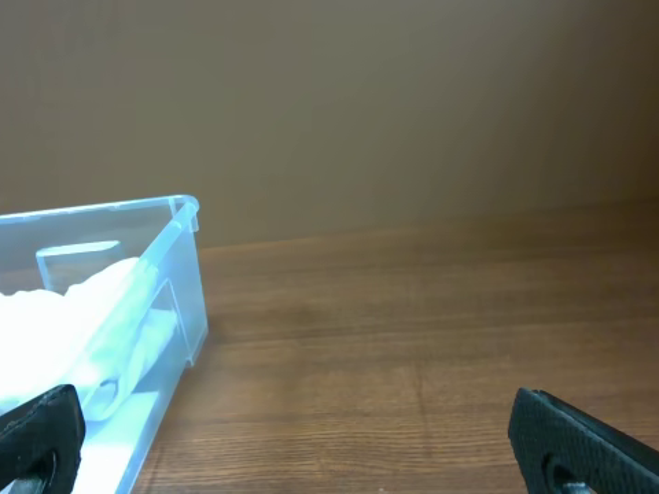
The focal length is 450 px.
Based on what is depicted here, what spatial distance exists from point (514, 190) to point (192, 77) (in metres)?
0.444

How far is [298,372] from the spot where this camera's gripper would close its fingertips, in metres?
0.297

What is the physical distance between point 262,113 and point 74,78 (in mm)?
235

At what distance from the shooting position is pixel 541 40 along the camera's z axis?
1.729 feet

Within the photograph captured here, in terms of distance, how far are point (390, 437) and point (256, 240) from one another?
38.7 centimetres

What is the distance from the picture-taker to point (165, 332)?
0.345m

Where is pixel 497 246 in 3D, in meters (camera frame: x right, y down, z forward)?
(0.202, -0.001, 0.547)

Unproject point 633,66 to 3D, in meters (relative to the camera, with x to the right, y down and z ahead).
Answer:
(0.363, -0.216, 0.545)

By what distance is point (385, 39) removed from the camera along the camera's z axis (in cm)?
51.9

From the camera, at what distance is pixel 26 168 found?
22.94 inches

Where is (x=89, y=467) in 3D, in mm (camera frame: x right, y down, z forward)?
(-171, 157, 307)

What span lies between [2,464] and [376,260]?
1.620 feet

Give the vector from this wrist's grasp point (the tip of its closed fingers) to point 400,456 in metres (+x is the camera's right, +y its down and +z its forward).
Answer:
(0.051, 0.104, 0.201)

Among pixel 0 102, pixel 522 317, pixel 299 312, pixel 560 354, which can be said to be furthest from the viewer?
pixel 0 102

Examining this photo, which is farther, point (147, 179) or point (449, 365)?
point (147, 179)

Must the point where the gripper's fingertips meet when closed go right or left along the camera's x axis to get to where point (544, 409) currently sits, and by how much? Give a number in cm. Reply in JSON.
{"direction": "right", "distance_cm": 4.6}

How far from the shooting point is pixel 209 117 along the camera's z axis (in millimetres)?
557

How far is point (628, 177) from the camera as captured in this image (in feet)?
2.006

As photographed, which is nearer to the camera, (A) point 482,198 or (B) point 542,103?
(B) point 542,103

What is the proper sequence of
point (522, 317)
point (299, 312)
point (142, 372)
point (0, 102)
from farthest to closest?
point (0, 102) > point (299, 312) > point (522, 317) > point (142, 372)

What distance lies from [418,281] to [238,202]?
272 millimetres

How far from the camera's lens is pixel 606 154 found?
23.43 inches

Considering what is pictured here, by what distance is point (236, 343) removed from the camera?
1.401 ft

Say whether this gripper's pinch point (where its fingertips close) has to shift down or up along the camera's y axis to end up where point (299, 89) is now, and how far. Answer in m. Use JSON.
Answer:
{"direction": "up", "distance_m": 0.227}

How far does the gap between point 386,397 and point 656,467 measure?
0.965 feet

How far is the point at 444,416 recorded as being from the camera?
0.324m
